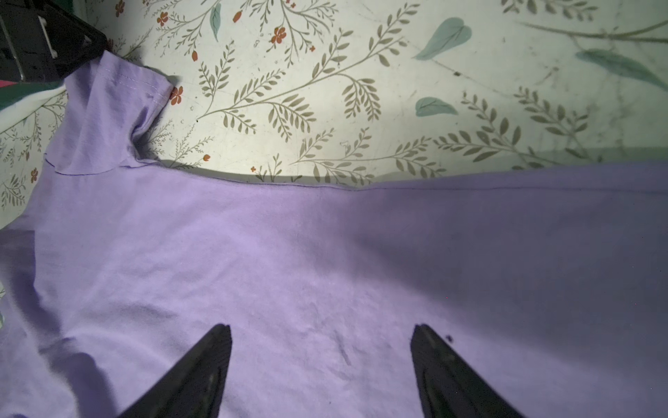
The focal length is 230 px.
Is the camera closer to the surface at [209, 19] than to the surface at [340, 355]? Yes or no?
No
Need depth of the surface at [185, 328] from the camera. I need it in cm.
18.2 centimeters
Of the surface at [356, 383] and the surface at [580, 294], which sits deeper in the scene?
The surface at [356, 383]
